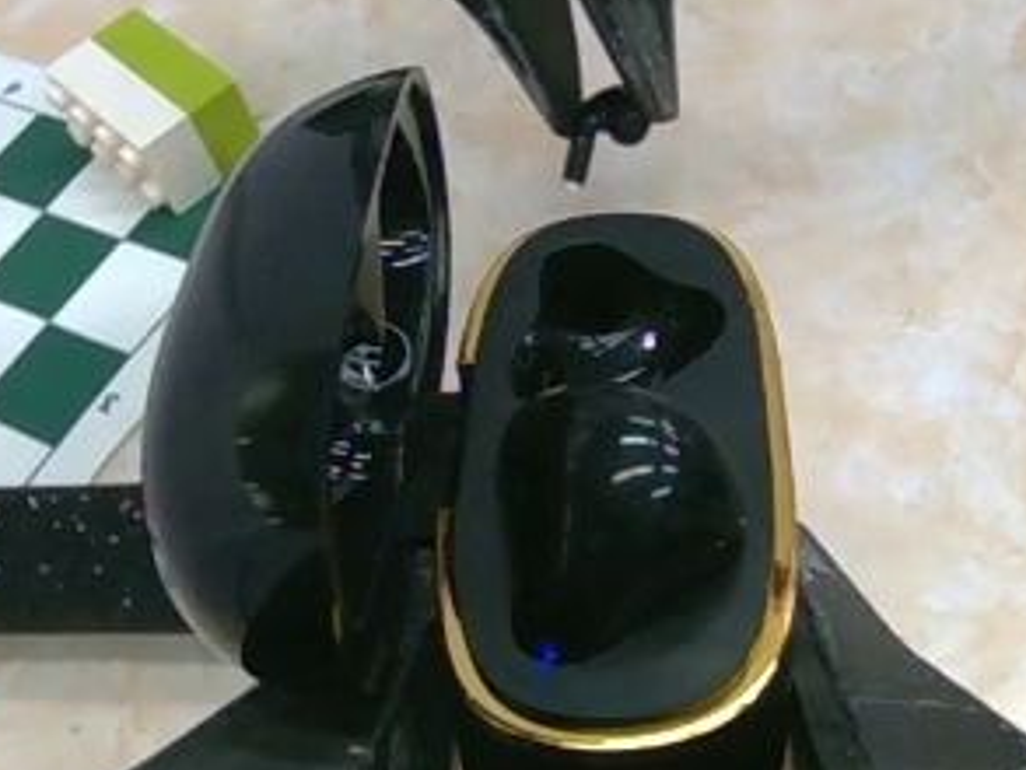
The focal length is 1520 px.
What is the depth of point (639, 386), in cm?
9.7
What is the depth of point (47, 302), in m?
0.486
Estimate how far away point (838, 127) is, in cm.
47.3
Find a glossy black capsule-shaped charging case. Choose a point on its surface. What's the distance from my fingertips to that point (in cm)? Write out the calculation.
Where the fingertips would meet: pixel (619, 561), depth ≈ 14.9 cm
Glossy black capsule-shaped charging case: pixel (590, 470), depth ≈ 9.1 cm
Forward = object depth - fingertip depth = 9.1 - 14.9 = -5.8 cm
Right of the fingertips ≈ -0.2 cm
Down from the fingertips ≈ -1.3 cm
Distance = √(forward² + right² + down²) = √((-5.8)² + (-0.2)² + (-1.3)²) = 5.9 cm
